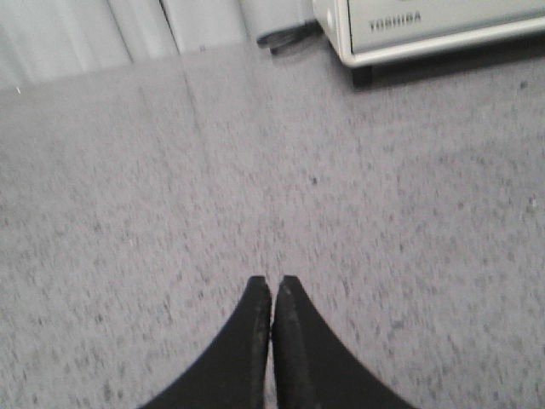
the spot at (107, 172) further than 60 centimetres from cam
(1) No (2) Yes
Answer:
(1) No
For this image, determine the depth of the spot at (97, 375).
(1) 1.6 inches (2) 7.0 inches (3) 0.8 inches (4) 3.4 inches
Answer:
(2) 7.0 inches
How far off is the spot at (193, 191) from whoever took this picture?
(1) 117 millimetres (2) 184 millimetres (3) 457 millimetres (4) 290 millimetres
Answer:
(4) 290 millimetres
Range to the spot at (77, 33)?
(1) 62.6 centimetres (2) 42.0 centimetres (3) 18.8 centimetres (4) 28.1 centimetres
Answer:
(1) 62.6 centimetres
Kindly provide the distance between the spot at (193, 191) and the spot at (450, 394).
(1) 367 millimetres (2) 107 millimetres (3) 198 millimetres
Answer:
(3) 198 millimetres
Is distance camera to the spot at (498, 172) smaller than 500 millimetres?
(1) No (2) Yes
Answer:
(2) Yes
